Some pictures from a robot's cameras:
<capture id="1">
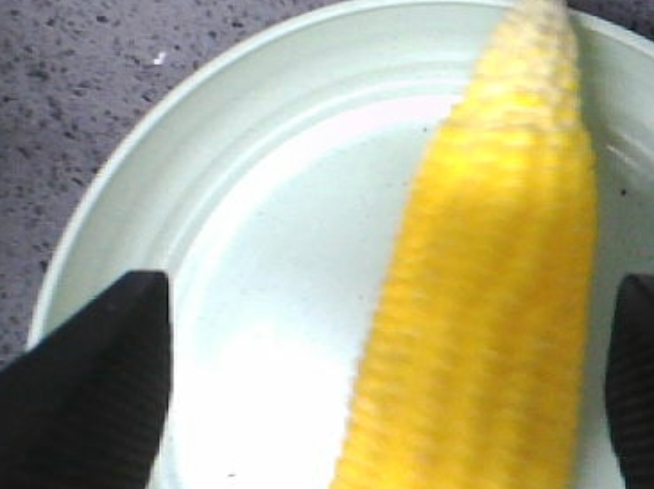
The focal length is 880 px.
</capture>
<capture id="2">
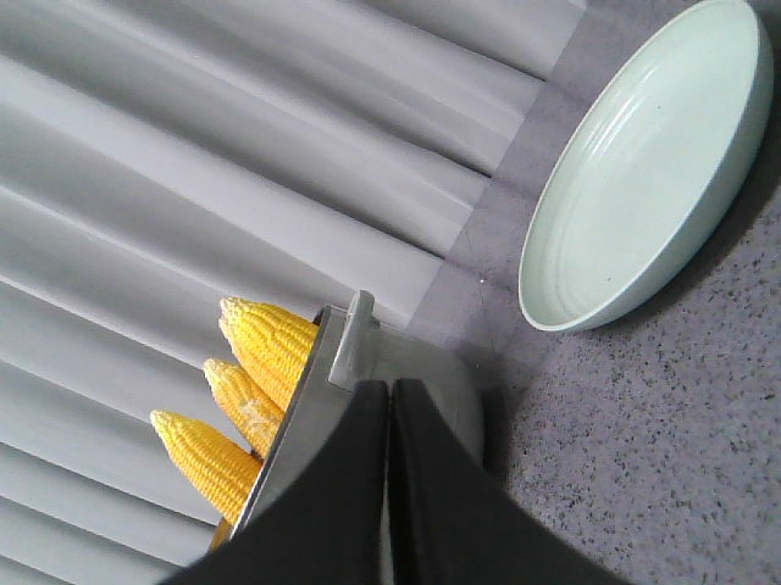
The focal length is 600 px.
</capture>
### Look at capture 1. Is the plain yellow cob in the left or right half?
right

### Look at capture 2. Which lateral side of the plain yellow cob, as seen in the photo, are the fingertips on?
right

